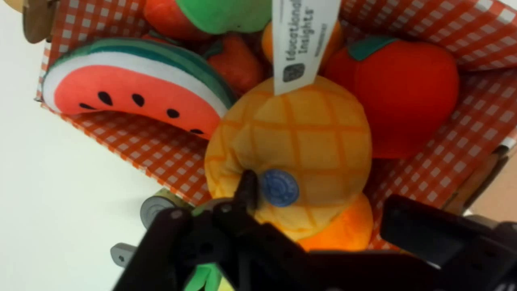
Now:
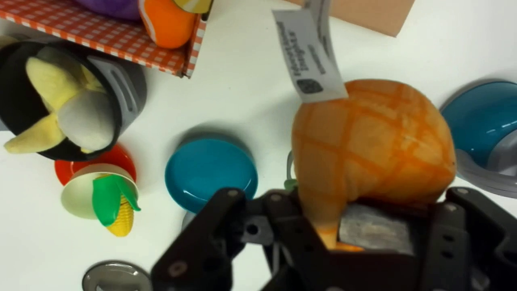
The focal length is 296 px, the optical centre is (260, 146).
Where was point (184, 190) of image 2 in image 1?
out of view
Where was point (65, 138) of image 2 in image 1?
out of view
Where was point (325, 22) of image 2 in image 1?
moved
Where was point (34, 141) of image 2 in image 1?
out of view
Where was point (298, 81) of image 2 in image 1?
moved
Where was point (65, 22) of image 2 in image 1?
hidden
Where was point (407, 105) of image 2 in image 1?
moved
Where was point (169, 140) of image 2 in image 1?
out of view
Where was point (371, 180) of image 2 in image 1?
moved
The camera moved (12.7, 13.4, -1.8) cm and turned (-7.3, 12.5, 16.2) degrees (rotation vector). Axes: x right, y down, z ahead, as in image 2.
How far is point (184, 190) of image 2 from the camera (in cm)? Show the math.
Same point in image 1: out of view, so can't triangulate
Estimated depth ≈ 38.9 cm
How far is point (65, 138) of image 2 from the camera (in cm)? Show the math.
Same point in image 1: out of view, so can't triangulate
Estimated depth ≈ 28.5 cm
